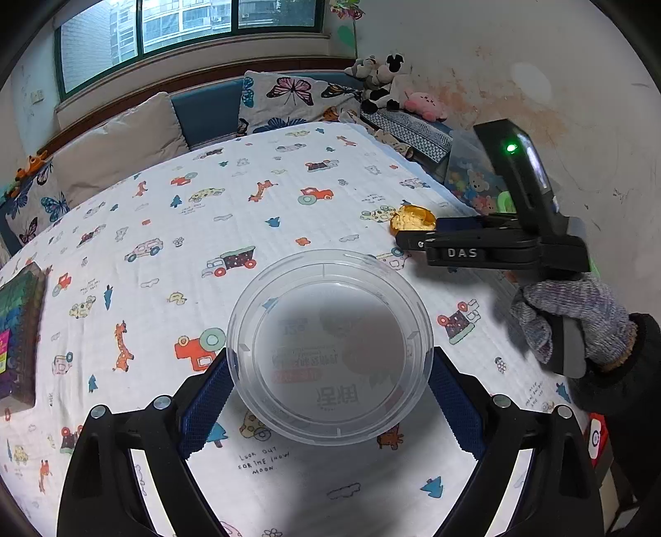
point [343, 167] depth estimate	35.3 centimeters
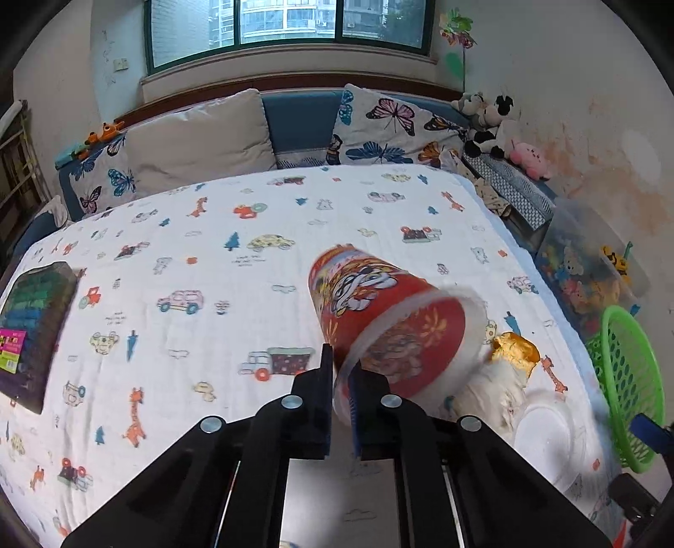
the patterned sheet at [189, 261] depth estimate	25.3 centimeters
